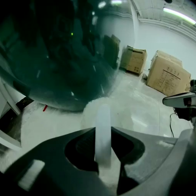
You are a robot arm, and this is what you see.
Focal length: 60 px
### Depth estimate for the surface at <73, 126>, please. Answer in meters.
It's about 0.289 meters away.

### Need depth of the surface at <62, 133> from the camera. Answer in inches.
Roughly 10.0 inches.

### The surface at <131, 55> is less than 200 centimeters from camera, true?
Yes

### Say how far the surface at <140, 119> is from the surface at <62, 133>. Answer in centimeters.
They're about 46.7 centimeters apart.

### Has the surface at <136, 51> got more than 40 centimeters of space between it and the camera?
Yes

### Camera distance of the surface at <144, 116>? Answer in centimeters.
About 31.2 centimeters.

